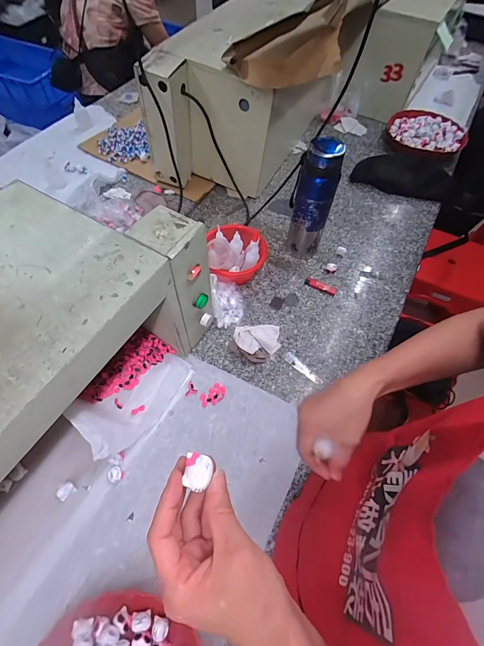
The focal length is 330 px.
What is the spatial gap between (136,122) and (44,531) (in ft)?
3.709

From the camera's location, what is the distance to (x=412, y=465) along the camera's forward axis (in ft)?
0.885

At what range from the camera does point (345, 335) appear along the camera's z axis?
2.349 feet

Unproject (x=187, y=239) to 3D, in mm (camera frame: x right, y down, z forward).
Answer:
(-77, -117, 456)

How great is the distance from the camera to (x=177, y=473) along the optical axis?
9.46 inches

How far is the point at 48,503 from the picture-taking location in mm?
520

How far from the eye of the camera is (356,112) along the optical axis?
114.4cm

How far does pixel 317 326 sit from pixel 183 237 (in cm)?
38.7

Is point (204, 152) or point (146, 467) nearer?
point (146, 467)

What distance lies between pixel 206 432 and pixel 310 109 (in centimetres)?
110.9

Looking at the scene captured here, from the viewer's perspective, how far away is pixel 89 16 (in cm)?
121.0

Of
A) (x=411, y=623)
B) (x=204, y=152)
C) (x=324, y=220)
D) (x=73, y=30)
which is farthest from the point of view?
(x=73, y=30)

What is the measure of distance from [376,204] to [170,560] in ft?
3.183

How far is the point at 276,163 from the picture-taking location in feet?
4.580

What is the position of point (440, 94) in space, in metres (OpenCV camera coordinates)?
(0.738, -0.849, 1.210)

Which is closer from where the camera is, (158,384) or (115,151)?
(158,384)

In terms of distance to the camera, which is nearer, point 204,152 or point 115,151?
point 204,152

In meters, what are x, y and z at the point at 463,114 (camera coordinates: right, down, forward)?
(0.814, -0.764, 1.196)

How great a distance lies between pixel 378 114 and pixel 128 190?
945mm

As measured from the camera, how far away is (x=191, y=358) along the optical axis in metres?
0.669

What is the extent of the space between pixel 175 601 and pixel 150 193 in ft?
2.906

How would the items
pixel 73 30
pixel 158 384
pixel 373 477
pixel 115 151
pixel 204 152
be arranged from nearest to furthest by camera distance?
pixel 373 477 < pixel 158 384 < pixel 204 152 < pixel 115 151 < pixel 73 30

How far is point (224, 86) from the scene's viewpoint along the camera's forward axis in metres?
0.721
